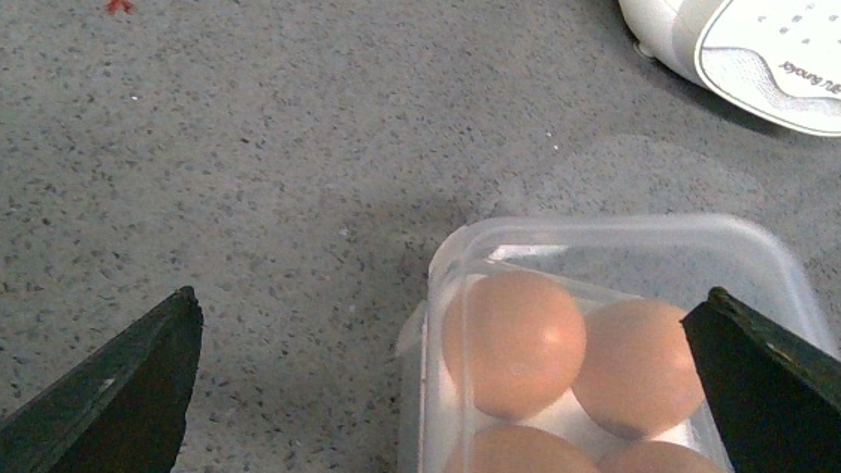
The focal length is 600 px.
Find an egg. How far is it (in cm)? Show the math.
Pixel: (513, 329)
Opposite edges: (451, 374), (578, 310)
Span in the image = √((578 − 451)² + (374 − 310)²) = 142 px
True span ≈ 4.0 cm
Distance from the camera = focal length × true span ÷ span in the image = 600 × 4.0 ÷ 142 = 16.9 cm
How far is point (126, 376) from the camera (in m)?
0.076
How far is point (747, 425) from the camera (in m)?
0.086
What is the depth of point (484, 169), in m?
0.282
